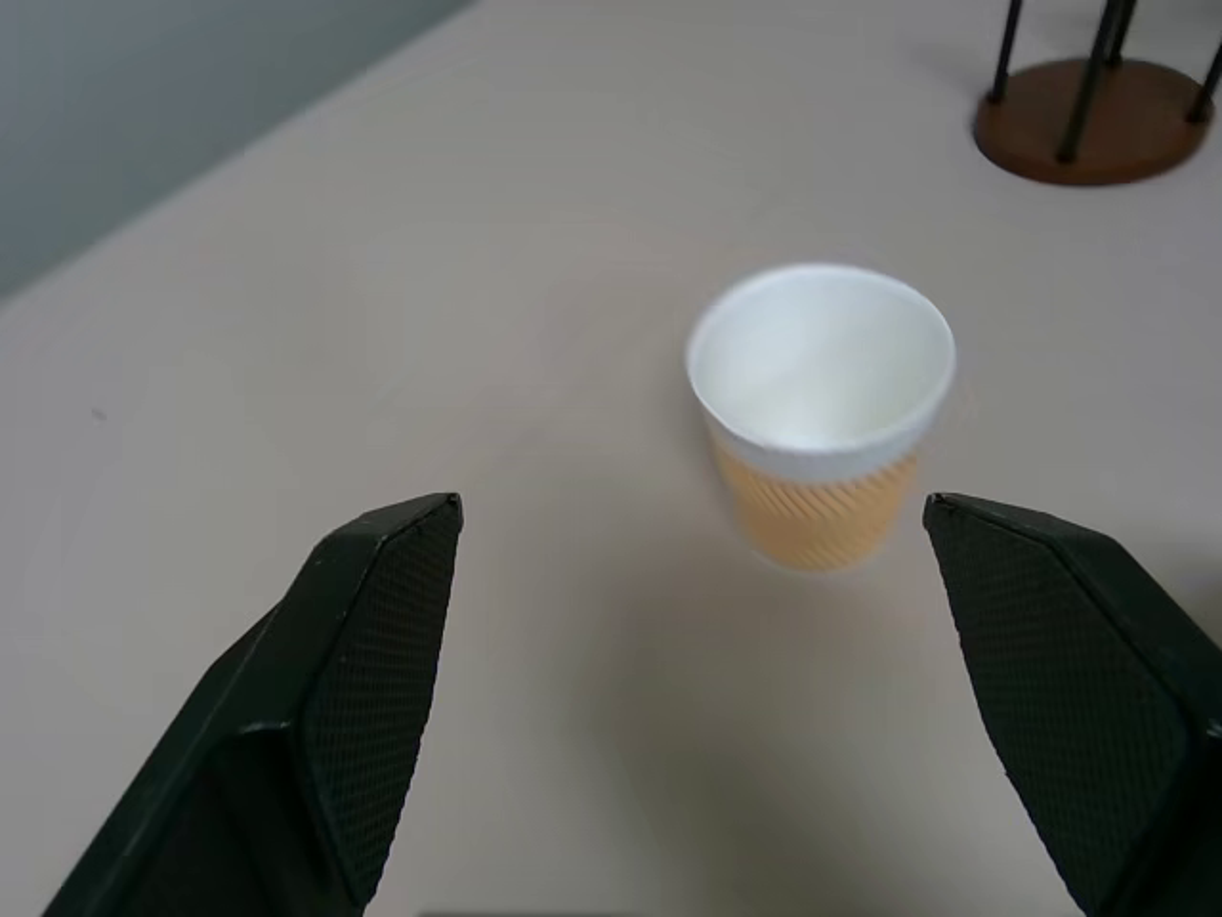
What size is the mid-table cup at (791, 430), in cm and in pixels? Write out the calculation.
Real span ≈ 9.2 cm
Opposite edges: (747, 535), (860, 269)
Apparent span = √((860 - 747)² + (535 - 269)²) = 289 px
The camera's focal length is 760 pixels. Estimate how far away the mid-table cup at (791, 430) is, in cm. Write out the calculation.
Distance from the camera = focal length × real span / apparent span = 760 × 9.2 / 289 = 24.2 cm
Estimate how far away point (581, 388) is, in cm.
33.3
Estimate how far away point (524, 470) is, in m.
0.311
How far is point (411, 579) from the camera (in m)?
0.083
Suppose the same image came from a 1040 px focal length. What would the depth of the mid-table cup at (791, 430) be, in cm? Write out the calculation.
Distance from the camera = focal length × real span / apparent span = 1040 × 9.2 / 289 = 33.1 cm
